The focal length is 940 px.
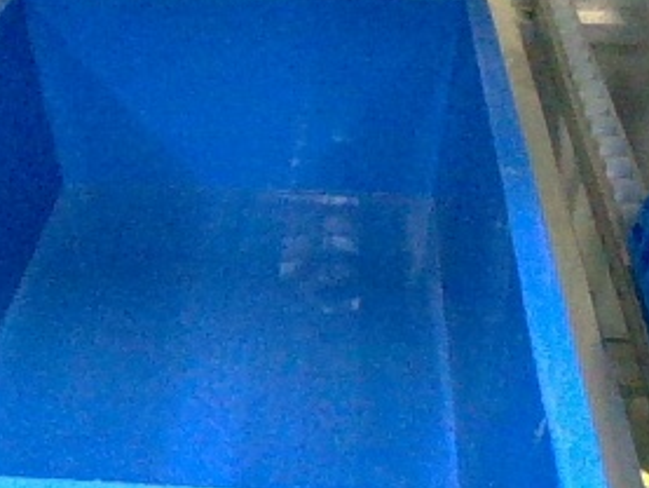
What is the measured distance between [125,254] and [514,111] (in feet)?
1.030

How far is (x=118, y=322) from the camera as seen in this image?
2.149 feet

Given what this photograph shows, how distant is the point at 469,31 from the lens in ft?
2.262

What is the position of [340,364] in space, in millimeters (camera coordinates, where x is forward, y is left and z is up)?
(625, -11, -81)

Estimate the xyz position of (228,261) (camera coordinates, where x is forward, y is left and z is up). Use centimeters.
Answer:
(71.8, 7.4, -1.4)

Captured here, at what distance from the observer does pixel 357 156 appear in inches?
30.93

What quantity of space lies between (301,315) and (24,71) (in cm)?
28.4

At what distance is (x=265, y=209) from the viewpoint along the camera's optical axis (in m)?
0.780

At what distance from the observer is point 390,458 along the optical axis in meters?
0.558

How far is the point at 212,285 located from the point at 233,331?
0.056 m

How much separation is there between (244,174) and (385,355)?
0.234m

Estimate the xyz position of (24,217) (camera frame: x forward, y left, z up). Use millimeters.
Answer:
(705, 227, 20)

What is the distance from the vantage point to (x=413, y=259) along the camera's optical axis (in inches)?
28.59

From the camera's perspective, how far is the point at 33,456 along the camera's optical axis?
0.545m

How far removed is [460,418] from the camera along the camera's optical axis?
0.565 metres

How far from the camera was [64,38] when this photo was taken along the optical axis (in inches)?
28.97

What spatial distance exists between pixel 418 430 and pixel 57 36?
0.412m
